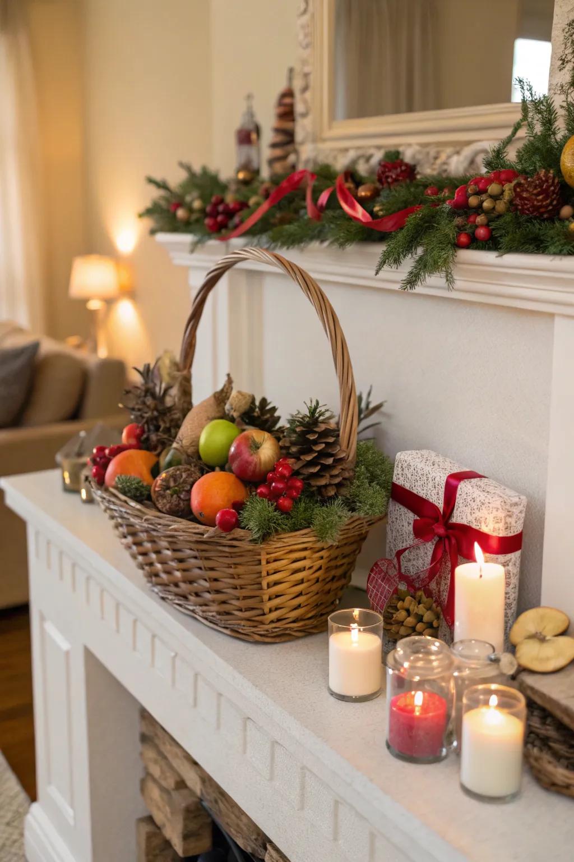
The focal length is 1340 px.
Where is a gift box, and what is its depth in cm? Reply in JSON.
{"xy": [447, 531], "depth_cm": 140.6}
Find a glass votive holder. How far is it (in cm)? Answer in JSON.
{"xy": [419, 699], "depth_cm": 125.7}
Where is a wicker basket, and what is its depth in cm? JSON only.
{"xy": [231, 559], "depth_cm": 139.3}
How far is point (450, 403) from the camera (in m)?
1.55
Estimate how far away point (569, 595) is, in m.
1.38
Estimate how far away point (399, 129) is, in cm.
170.3
